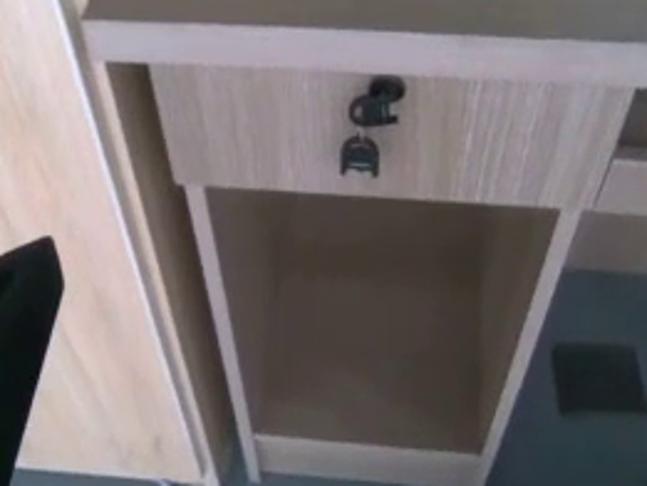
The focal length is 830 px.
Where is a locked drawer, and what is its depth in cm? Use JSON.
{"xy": [273, 130], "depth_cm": 53.1}
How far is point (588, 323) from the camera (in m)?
1.14
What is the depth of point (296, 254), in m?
1.06
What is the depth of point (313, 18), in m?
0.46
